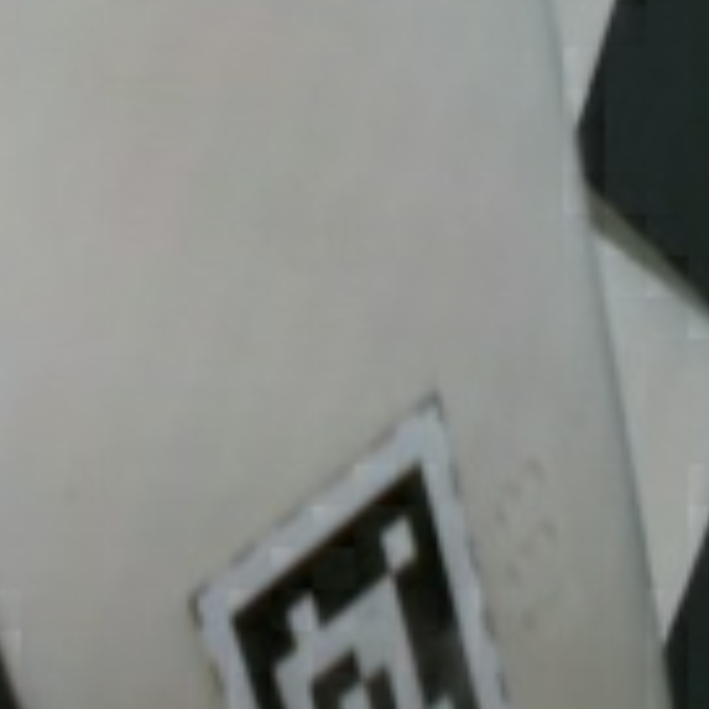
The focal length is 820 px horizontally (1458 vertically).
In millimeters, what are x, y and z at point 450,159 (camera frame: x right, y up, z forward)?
(8, 10, 74)

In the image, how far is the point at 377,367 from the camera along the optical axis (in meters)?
0.077

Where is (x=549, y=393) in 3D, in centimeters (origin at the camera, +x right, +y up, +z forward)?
(1.9, -0.2, 8.1)

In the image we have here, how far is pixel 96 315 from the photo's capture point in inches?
2.75

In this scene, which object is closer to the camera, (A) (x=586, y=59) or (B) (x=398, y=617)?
(B) (x=398, y=617)

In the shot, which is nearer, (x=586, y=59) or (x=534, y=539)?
(x=534, y=539)

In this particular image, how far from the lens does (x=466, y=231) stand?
7.6 cm

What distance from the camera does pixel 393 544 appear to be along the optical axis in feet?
0.263

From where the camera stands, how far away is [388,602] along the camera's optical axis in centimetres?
8.1

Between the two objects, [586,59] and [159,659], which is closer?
[159,659]

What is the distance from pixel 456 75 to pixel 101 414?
0.035 metres

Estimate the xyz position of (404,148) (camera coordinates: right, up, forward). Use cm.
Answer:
(0.4, 1.0, 7.3)

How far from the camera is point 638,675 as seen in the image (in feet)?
0.293

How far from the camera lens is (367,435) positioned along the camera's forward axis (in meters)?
0.078

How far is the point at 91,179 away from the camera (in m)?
0.068

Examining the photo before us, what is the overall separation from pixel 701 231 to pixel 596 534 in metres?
0.207

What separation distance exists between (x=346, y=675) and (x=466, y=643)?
12 mm

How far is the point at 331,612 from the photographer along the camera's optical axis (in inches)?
3.16

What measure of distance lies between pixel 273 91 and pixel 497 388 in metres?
0.027

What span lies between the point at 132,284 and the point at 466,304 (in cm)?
3.0
